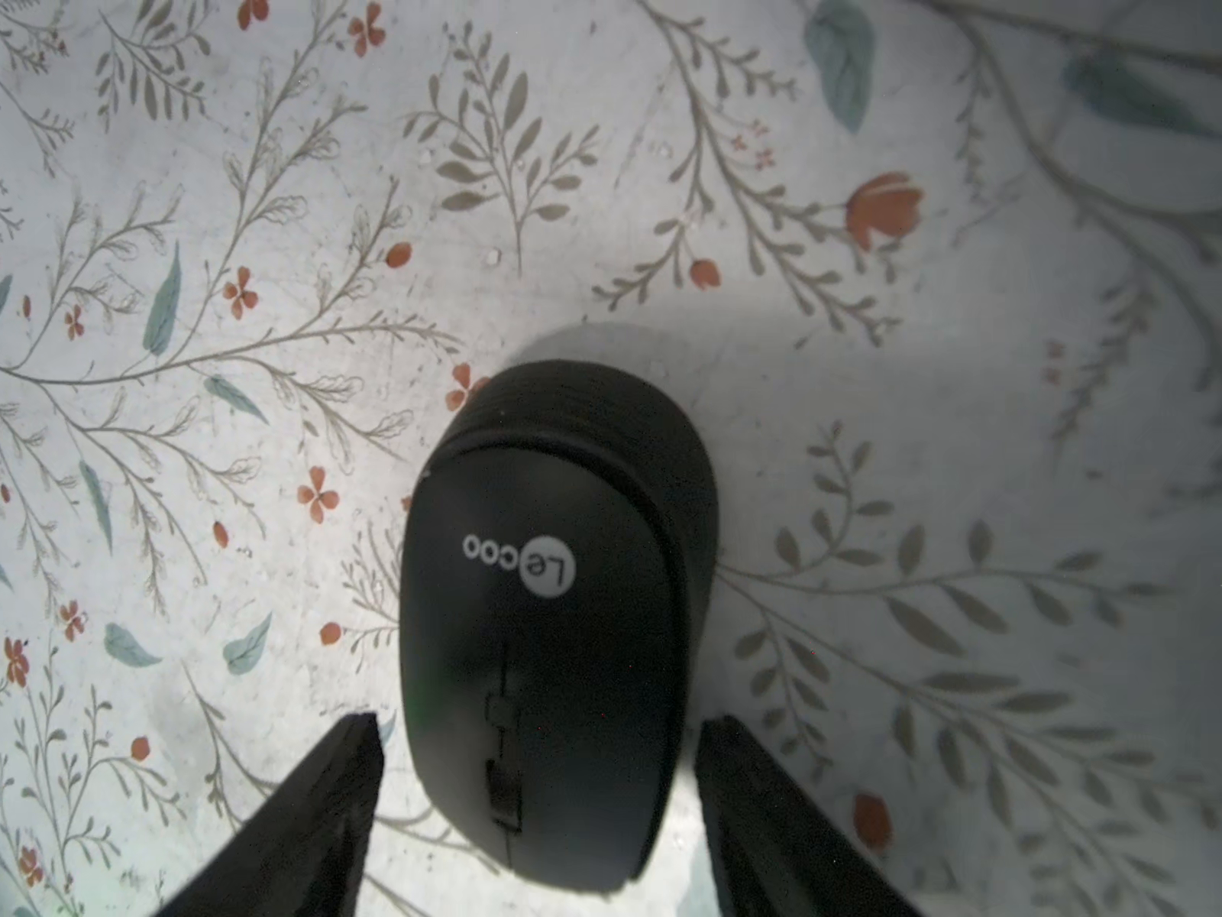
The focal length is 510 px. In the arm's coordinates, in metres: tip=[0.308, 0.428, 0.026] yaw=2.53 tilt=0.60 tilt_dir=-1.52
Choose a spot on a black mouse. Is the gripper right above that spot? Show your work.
Black mouse: at (546, 620)
Spot straight below the gripper: (546, 742)
Gap right in the image ≈ 0.004 m
Gap up in the image ≈ 0.025 m
Image right, in the arm's axes = (cos(yaw), sin(yaw)) = (cos(2.53), sin(2.53)) = (-0.819, 0.574)
Image up, in the arm's axes = (-sin(yaw), cos(yaw)) = (-0.574, -0.819)
Move = gap right · image right + gap up · image up = 0.004 · (-0.819, 0.574) + 0.025 · (-0.574, -0.819) = (-0.018, -0.018) m
Target = tip + move = (0.308, 0.428) + (-0.018, -0.018) = (0.290, 0.410) m
Distance to move = √((-0.018)² + (-0.018)²) = 0.025 m
Lined up (within 0.02 m)? 0.025 ≥ 0.02, so no
